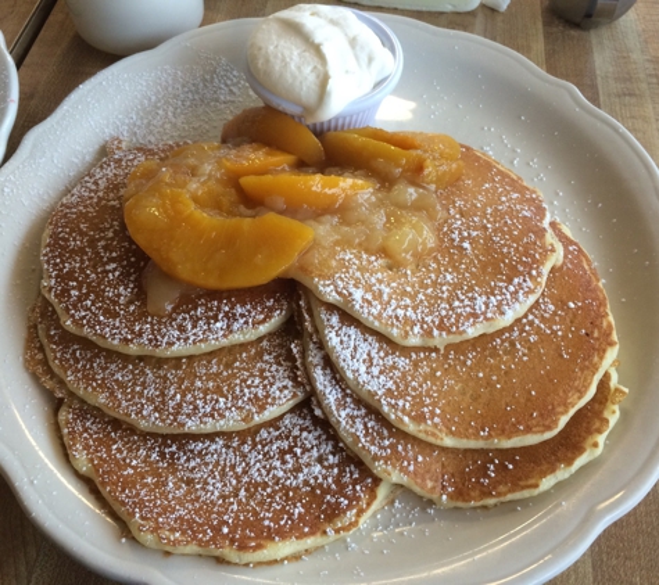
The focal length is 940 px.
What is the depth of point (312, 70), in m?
0.391
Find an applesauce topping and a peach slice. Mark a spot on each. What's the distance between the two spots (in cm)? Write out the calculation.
Applesauce topping: pixel (287, 198), depth: about 37.0 cm
Peach slice: pixel (212, 240), depth: about 35.6 cm
Difference across the image: about 3.3 cm
Depth difference = 37.0 - 35.6 = 1.4 cm
Straight-line distance = sqrt(difference across the image^2 + depth difference^2) = sqrt(3.3^2 + 1.4^2) = 3.6 cm
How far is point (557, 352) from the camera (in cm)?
36.2
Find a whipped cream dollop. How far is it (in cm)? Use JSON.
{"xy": [318, 58], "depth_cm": 39.1}
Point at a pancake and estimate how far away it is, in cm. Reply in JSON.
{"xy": [226, 484], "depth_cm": 34.2}
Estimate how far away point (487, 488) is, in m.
0.344
